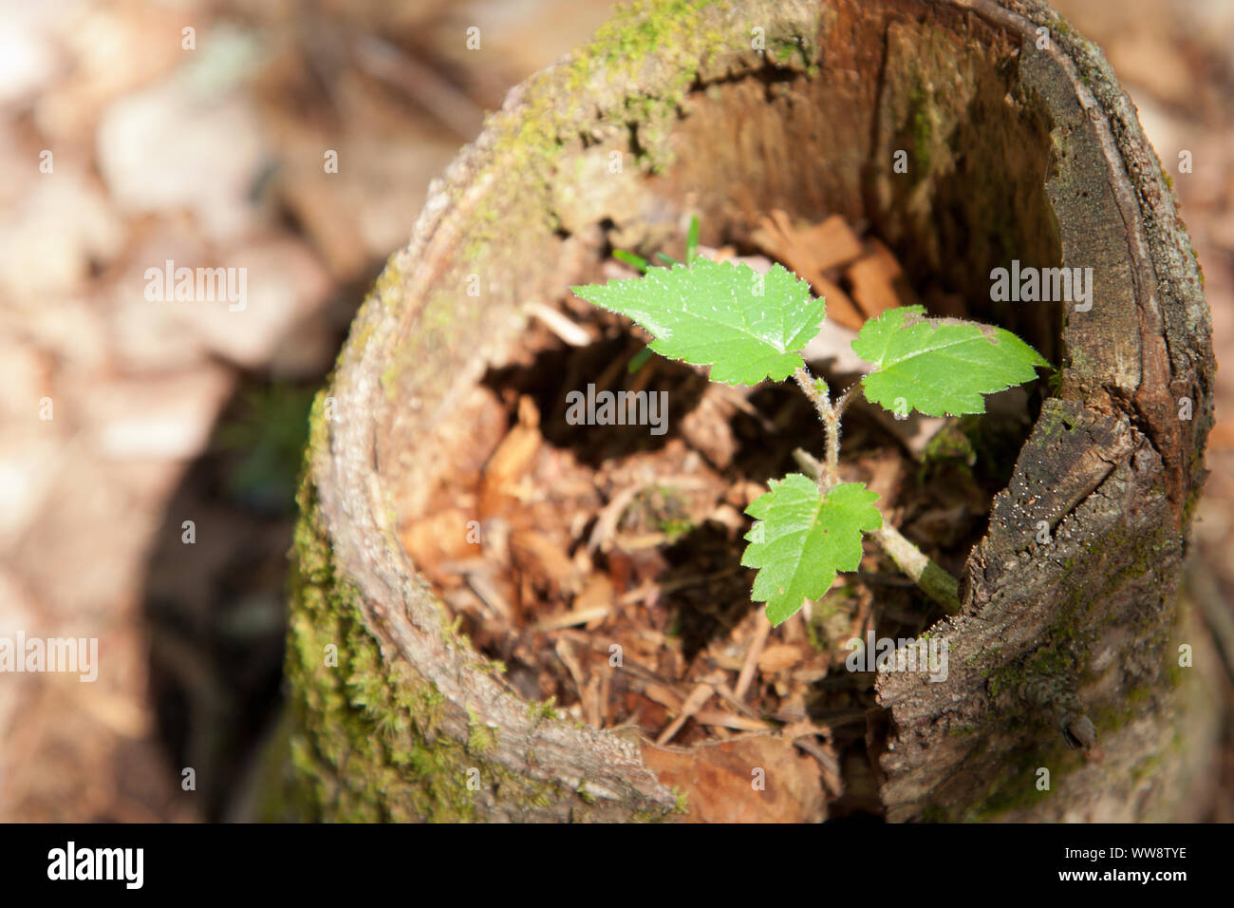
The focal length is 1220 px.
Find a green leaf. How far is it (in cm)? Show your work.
Pixel: (719, 315)
Edges: (572, 288), (817, 332)
Span in the image = √((817 − 572)² + (332 − 288)²) = 249 px
True span ≈ 4.0 cm
Distance from the camera = focal length × true span / span in the image = 1220 × 4.0 / 249 = 19.6 cm
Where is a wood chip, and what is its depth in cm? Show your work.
Pixel: (753, 655)
Edges: (739, 699), (765, 615)
Span in the image = √((765 − 739)² + (699 − 615)²) = 88 px
True span ≈ 1.6 cm
Distance from the camera = focal length × true span / span in the image = 1220 × 1.6 / 88 = 22.2 cm
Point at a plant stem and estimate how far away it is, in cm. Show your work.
Pixel: (897, 547)
Edges: (794, 451), (959, 605)
Span in the image = √((959 − 794)² + (605 − 451)²) = 226 px
True span ≈ 3.7 cm
Distance from the camera = focal length × true span / span in the image = 1220 × 3.7 / 226 = 20.0 cm
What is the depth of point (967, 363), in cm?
19.2
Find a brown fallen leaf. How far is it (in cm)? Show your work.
Pixel: (743, 781)
Edges: (645, 761), (822, 792)
Span in the image = √((822 − 645)² + (792 − 761)²) = 180 px
True span ≈ 3.1 cm
Distance from the camera = focal length × true span / span in the image = 1220 × 3.1 / 180 = 21.0 cm
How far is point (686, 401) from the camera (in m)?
0.258
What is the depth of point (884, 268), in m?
0.251
